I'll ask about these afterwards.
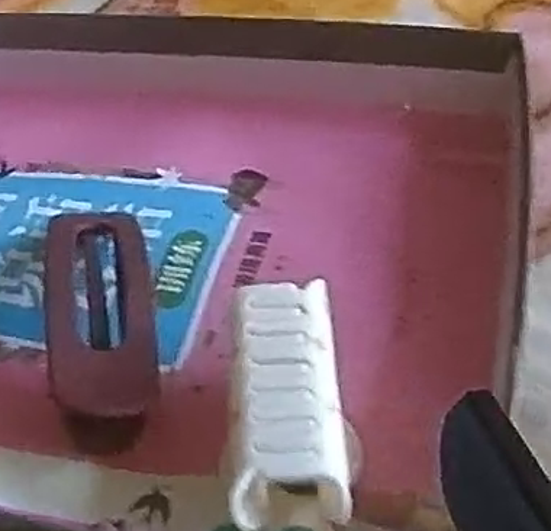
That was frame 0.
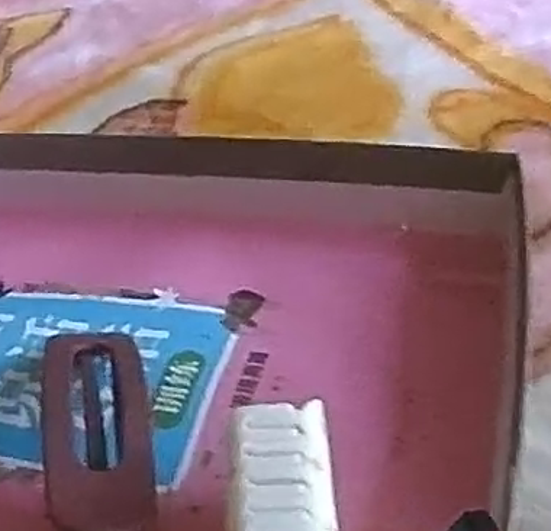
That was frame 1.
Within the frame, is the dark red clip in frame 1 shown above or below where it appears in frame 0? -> below
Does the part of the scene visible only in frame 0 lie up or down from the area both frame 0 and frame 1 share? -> down
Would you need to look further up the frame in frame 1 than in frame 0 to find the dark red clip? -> no
